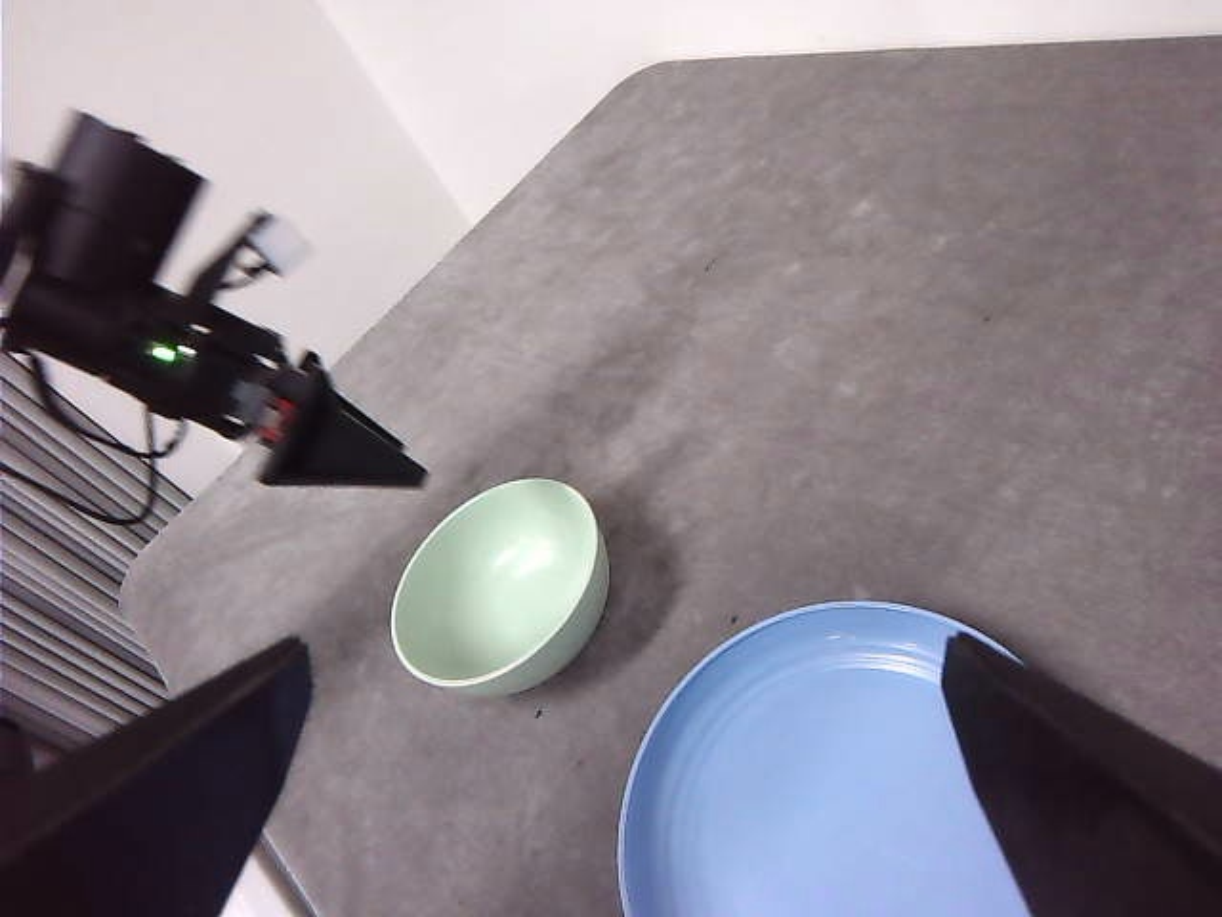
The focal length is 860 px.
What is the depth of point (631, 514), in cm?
55.2
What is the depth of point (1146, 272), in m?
0.492
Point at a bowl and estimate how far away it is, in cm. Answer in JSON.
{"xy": [501, 581], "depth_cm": 55.7}
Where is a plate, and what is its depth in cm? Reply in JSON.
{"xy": [821, 763], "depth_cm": 39.1}
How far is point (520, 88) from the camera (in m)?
1.208
